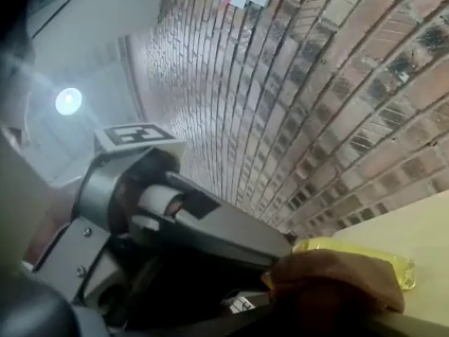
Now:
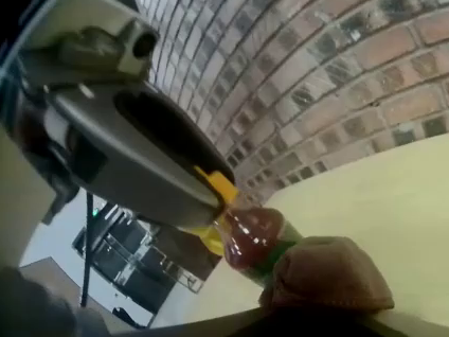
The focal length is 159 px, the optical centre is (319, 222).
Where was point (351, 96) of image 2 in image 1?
[408, 139]
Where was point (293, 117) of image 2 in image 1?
[353, 162]
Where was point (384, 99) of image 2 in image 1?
[441, 137]
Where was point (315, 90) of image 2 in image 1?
[372, 136]
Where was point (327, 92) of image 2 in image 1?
[384, 137]
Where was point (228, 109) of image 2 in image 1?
[292, 156]
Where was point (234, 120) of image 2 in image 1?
[298, 166]
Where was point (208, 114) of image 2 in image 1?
[273, 161]
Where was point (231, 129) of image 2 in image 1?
[295, 174]
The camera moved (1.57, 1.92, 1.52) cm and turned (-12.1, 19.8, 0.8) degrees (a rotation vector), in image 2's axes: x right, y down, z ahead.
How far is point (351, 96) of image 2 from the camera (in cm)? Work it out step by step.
In image 1: (408, 139)
Lens distortion: too large to triangulate
Depth ≈ 27.4 cm
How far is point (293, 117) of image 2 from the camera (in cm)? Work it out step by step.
In image 1: (353, 162)
Lens distortion: too large to triangulate
Depth ≈ 35.0 cm
